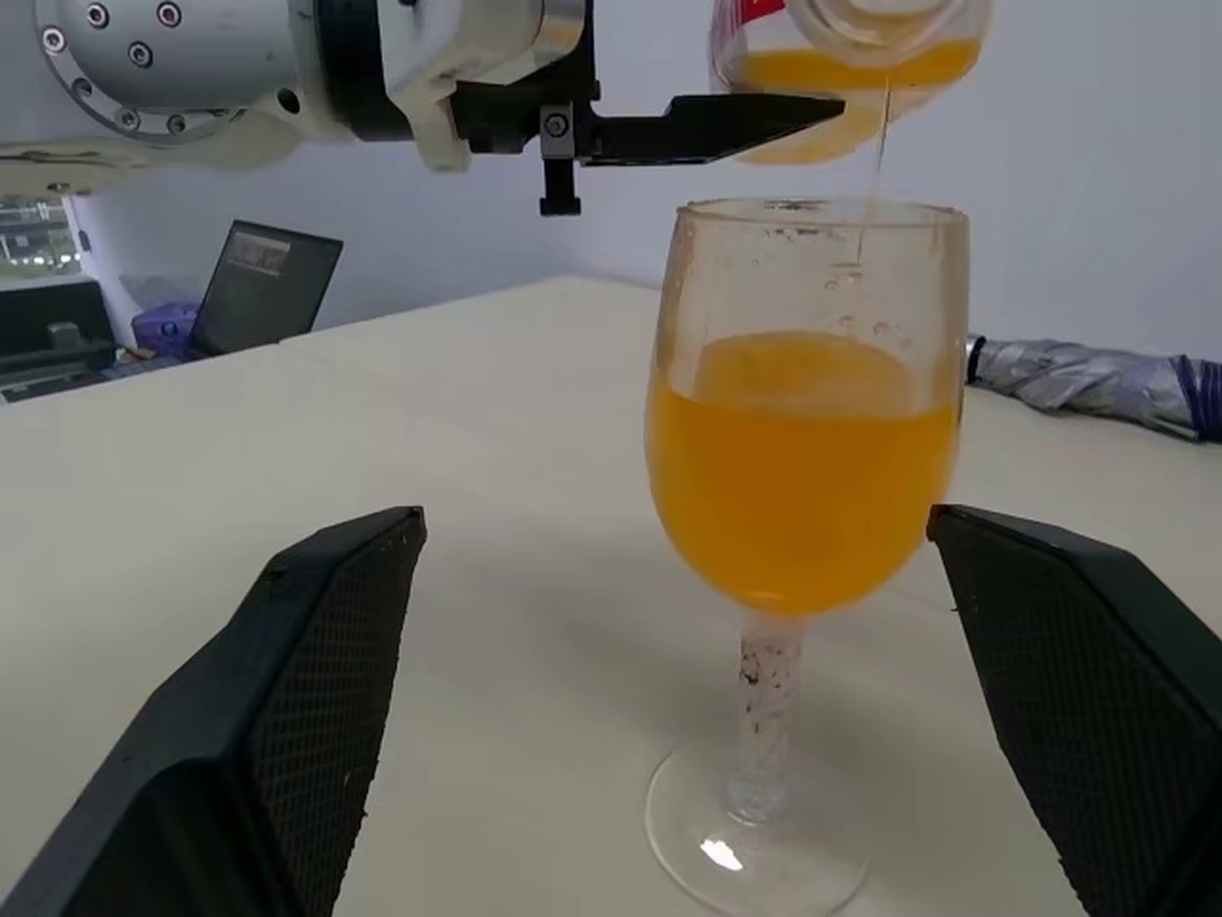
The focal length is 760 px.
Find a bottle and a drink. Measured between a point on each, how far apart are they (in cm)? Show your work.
Bottle: at (860, 52), depth ≈ 17.1 cm
Drink: at (799, 469), depth ≈ 15.5 cm
Gap across the image ≈ 9.7 cm
Depth gap = 17.1 − 15.5 = 1.6 cm
Straight-line distance = √(gap across the image² + depth gap²) = √(9.7² + 1.6²) = 9.8 cm
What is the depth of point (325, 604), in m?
0.07
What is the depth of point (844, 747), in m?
0.25
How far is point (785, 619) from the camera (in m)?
0.19
